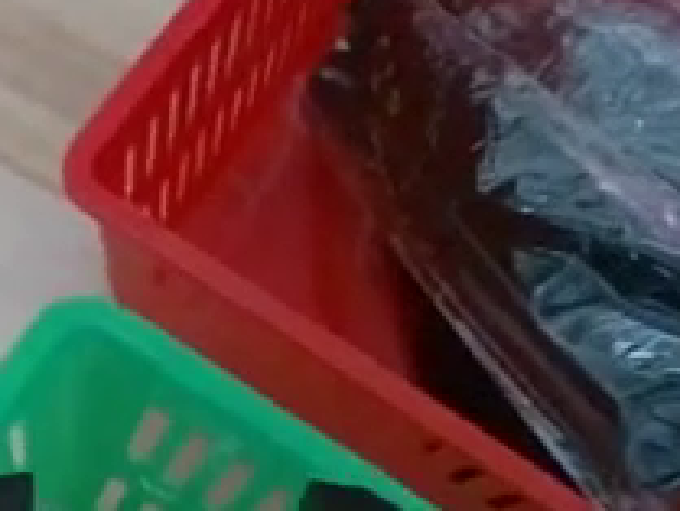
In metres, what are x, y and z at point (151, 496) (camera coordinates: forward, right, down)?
(0.167, -0.030, 0.039)

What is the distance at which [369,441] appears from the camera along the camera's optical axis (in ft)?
0.550

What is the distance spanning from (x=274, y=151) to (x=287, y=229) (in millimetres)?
19

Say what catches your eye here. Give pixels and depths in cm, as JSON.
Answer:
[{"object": "red basket", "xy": [330, 102], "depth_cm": 23.7}]

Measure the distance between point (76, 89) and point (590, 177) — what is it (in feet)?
0.353

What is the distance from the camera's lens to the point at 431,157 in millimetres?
208

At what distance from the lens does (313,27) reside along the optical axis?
0.235 meters

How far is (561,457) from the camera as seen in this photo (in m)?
0.165

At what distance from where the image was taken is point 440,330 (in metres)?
0.227

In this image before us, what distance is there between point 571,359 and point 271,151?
0.090m

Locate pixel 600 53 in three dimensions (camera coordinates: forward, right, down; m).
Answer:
(0.214, 0.045, -0.036)

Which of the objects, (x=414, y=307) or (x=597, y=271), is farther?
(x=414, y=307)

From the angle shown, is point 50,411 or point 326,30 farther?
point 326,30

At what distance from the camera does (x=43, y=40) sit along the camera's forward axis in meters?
0.234

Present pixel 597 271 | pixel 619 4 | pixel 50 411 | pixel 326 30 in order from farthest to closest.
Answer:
pixel 326 30 > pixel 619 4 > pixel 597 271 > pixel 50 411

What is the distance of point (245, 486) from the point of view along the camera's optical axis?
0.155 m

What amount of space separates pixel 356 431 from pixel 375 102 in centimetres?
8.3

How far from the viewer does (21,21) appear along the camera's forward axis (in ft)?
0.770
